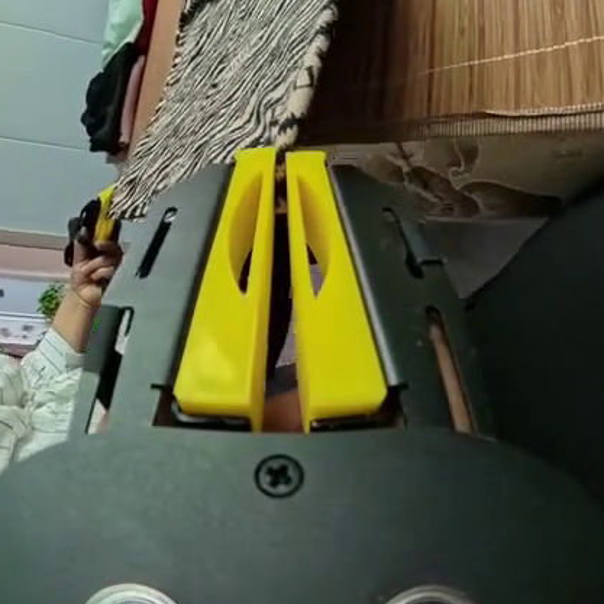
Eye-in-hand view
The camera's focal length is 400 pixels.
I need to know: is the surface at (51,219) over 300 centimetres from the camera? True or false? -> false
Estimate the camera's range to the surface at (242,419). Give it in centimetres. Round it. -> The surface at (242,419) sits about 7 centimetres away.
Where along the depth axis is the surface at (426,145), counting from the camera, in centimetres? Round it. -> The surface at (426,145) sits about 23 centimetres away.
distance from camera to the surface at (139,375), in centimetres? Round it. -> It's roughly 7 centimetres from the lens.
